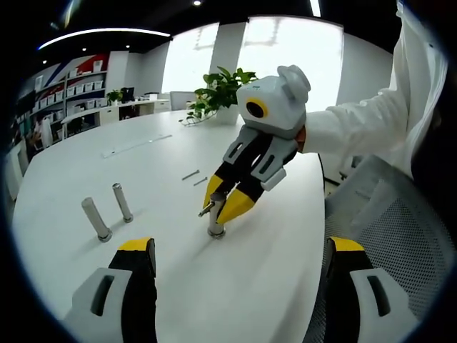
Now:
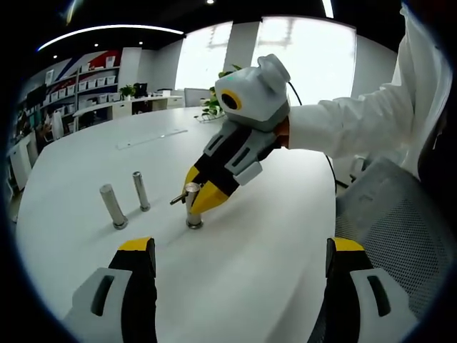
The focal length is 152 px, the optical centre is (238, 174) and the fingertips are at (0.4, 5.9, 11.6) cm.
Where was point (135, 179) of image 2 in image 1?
[115, 190]
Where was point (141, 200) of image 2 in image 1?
[123, 211]
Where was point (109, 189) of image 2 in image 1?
[89, 202]
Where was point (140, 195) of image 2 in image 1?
[121, 207]
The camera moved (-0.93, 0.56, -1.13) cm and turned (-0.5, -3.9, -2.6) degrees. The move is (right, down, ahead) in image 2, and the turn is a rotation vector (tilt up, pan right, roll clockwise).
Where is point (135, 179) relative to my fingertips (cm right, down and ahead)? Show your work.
In image 1: (115, 190)
Lens distortion: too large to triangulate
Depth by eye ≈ 17.2 cm
Right of the camera ≈ -14.2 cm
Down from the camera ≈ 0.6 cm
From the fingertips = (right, down, depth) - fingertips = (-14.2, 0.6, 17.2) - (0.4, 5.9, 11.6) = (-14.6, -5.3, 5.6) cm
Would the fingertips close on that exact spot? no
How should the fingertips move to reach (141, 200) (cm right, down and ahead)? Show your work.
In image 1: (123, 211)
Lens distortion: too large to triangulate
Depth by eye ≈ 19.1 cm
Right of the camera ≈ -14.6 cm
Down from the camera ≈ 3.9 cm
From the fingertips = (right, down, depth) - fingertips = (-14.6, 3.9, 19.1) - (0.4, 5.9, 11.6) = (-15.0, -2.0, 7.5) cm
Would the fingertips close on that exact spot? no
